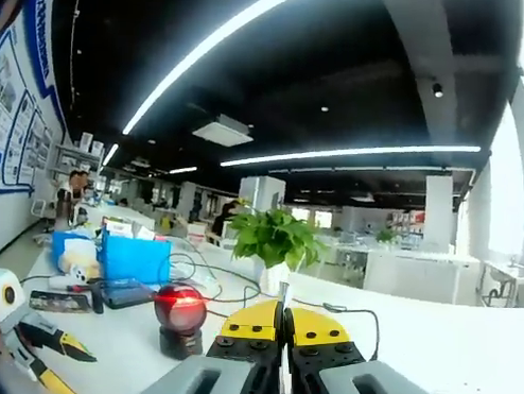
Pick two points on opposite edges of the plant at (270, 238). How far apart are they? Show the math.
Physical span ≈ 28.5 cm
Opposite edges: (236, 237), (316, 240)
Span in pixels = √((316 − 236)² + (240 − 237)²) = 80 px
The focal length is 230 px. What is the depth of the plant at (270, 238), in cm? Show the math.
Distance from the camera = focal length × physical span / span in pixels = 230 × 28.5 / 80 = 81.9 cm
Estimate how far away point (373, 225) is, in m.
5.39
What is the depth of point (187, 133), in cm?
438.4
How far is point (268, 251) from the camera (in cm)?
76.9
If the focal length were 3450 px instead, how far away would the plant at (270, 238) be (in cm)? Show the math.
Distance from the camera = focal length × physical span / span in pixels = 3450 × 28.5 / 80 = 1229.1 cm
